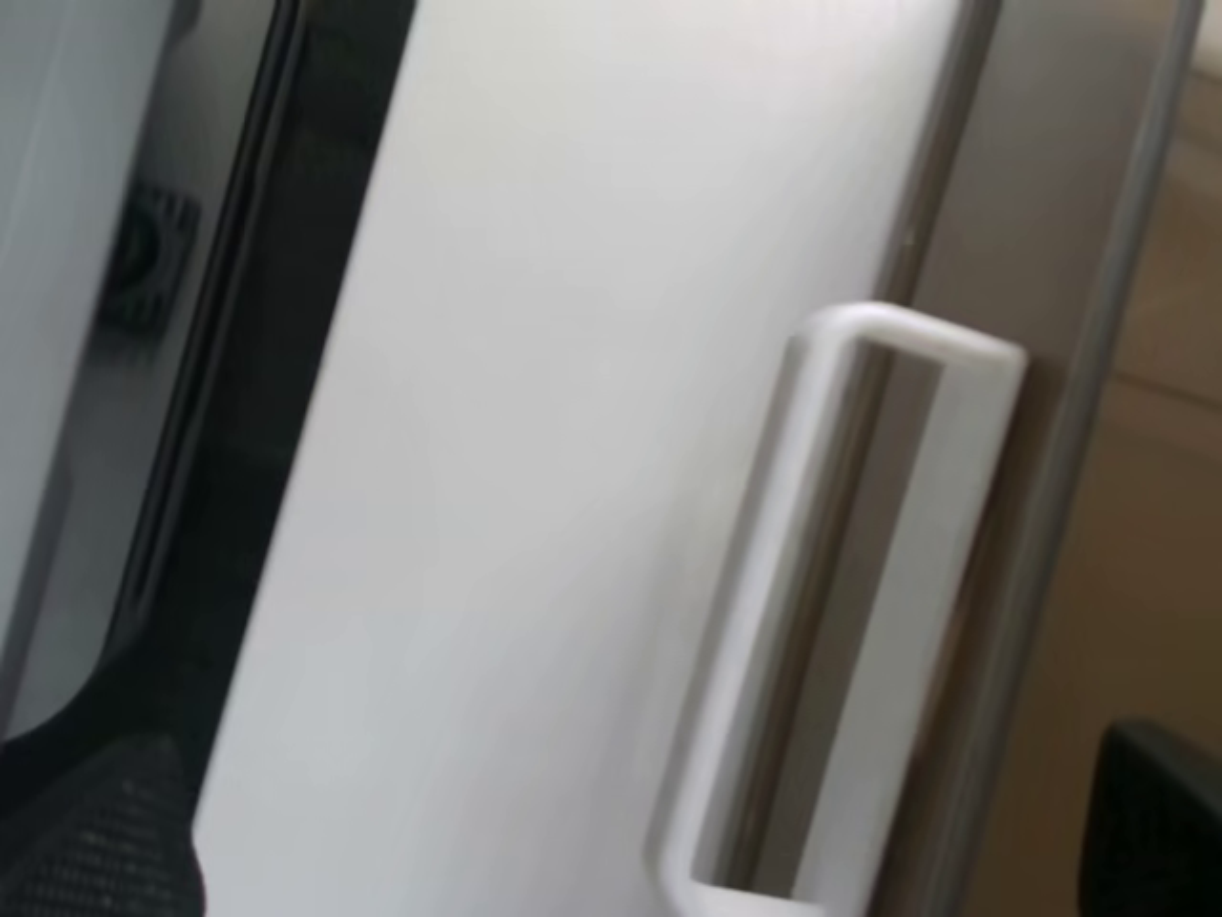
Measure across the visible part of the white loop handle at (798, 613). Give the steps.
Actual size ~ 3.4 cm
Edge pixels: (720, 591), (936, 654)
Size in pixels = sqrt((936 - 720)**2 + (654 - 591)**2) = 225 px
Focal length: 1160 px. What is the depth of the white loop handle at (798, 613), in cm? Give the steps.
Distance = focal length * actual size / size in pixels = 1160 * 3.4 / 225 = 17.5 cm
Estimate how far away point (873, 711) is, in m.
0.191
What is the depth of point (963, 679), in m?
0.173
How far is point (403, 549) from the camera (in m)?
0.240
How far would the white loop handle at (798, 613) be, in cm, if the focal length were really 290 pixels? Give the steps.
Distance = focal length * actual size / size in pixels = 290 * 3.4 / 225 = 4.4 cm
